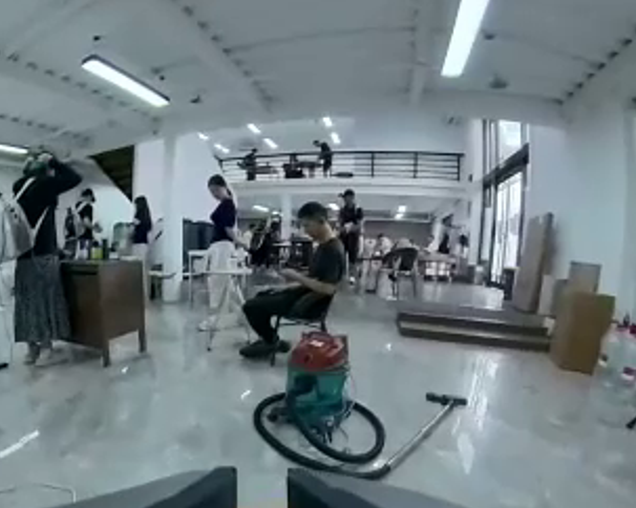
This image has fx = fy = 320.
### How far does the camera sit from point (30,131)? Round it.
It's 380 centimetres away.

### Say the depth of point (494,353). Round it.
It's roughly 290 centimetres from the lens.

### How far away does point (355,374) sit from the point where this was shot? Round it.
218 centimetres or so.

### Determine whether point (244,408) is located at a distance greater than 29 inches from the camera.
yes

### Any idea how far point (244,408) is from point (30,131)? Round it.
They're about 555 centimetres apart.

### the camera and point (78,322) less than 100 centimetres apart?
no

